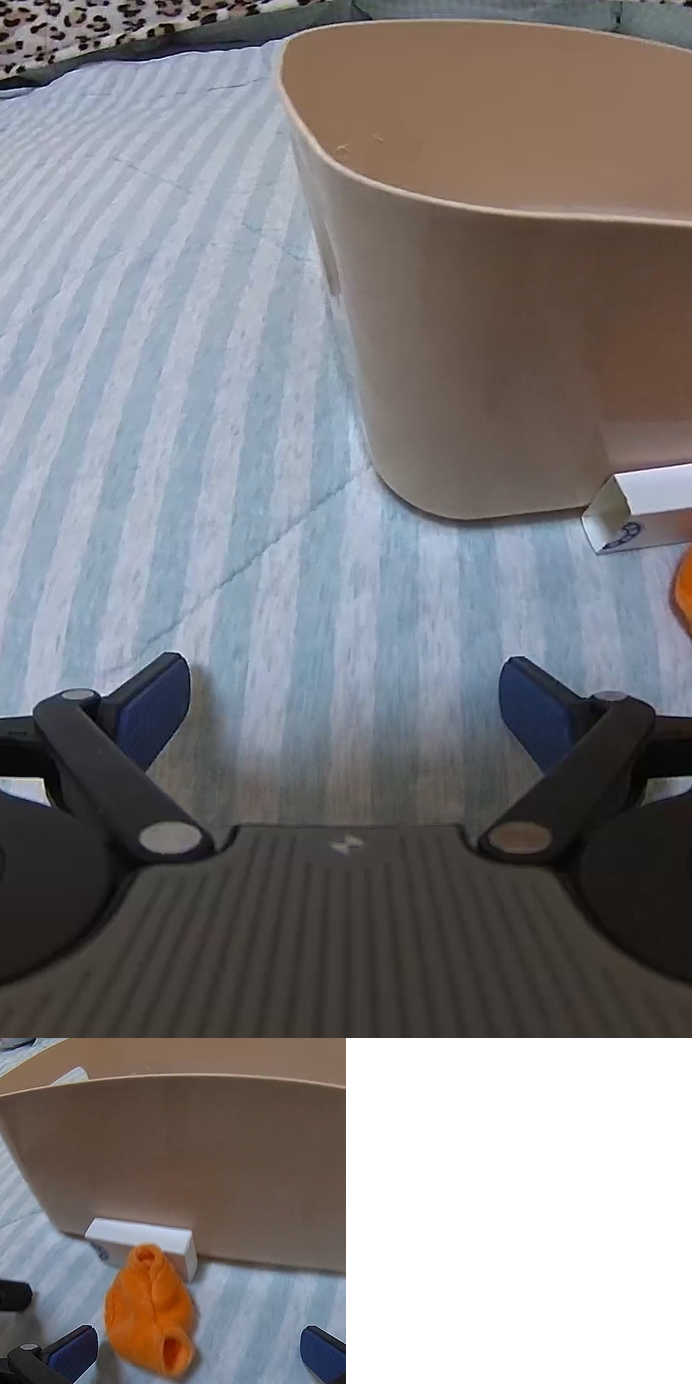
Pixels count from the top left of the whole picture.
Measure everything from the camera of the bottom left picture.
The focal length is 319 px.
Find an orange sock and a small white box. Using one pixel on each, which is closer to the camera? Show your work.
Orange sock: at (150, 1309), depth ≈ 13.8 cm
Small white box: at (128, 1233), depth ≈ 16.5 cm
Comparison: 13.8 < 16.5
Answer: orange sock
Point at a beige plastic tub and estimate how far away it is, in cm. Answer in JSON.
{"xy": [239, 1169], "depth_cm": 12.6}
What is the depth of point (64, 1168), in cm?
14.8
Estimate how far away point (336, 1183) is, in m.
0.122
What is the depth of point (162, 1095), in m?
0.103
